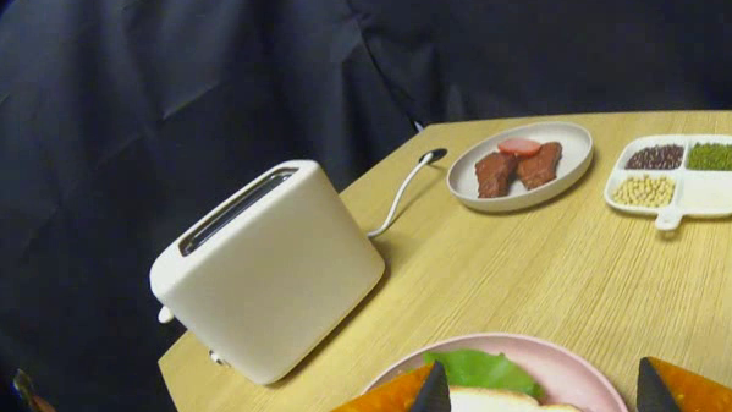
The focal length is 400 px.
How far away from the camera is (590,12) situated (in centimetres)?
53.5

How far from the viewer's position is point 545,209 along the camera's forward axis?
1.220 ft

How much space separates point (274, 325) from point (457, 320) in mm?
164

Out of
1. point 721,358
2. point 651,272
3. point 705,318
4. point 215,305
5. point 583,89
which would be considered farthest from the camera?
point 583,89

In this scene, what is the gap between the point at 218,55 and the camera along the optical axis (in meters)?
0.888

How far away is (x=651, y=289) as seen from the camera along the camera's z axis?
0.227 m

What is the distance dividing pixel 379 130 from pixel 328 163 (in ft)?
0.562

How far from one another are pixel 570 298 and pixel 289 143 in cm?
86.8

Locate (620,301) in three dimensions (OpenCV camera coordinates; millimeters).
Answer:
(175, 81, 236)

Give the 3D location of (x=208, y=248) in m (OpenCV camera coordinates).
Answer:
(-0.132, 0.037, 0.306)

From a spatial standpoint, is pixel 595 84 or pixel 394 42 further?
pixel 394 42

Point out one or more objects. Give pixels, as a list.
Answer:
- greens (483, 368)

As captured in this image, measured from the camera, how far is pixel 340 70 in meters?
1.009

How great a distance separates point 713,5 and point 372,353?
0.683 m

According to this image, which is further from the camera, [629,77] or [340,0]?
[340,0]

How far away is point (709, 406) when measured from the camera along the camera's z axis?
2.53 inches

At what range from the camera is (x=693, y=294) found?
20.0cm

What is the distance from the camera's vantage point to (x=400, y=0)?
891 mm
